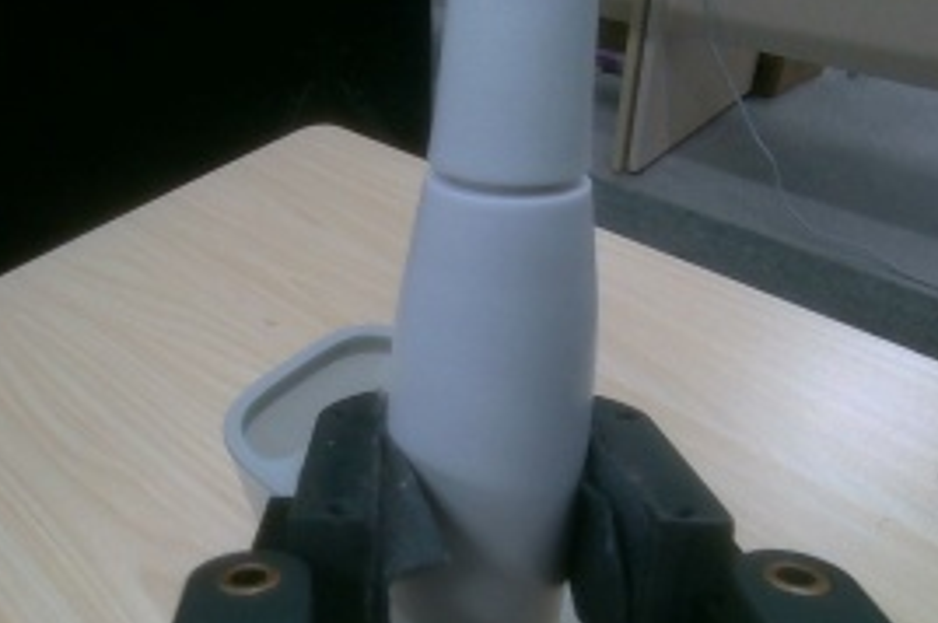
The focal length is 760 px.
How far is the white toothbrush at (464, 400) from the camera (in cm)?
8.8
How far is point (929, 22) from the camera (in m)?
1.28
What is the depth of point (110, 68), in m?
0.96
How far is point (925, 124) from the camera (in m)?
1.89
